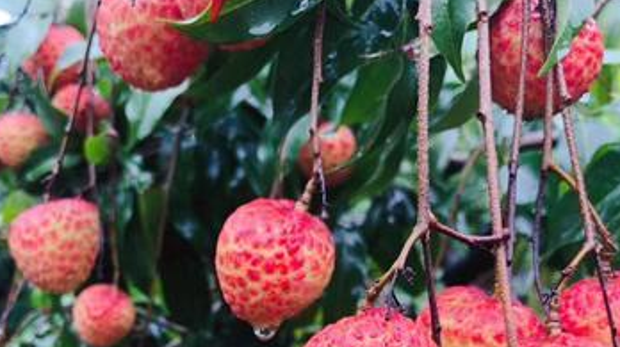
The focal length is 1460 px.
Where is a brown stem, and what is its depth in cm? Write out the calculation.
Pixel: (314, 121)
Endpoints: (321, 216), (323, 4)
Size in pixels = √((323 - 321)² + (216 - 4)²) = 212 px
True size ≈ 5.0 cm
Depth = focal length × true size / size in pixels = 1460 × 5.0 / 212 = 34.4 cm
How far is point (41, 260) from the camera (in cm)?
46.9
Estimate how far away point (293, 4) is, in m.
0.35
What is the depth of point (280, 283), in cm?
32.9
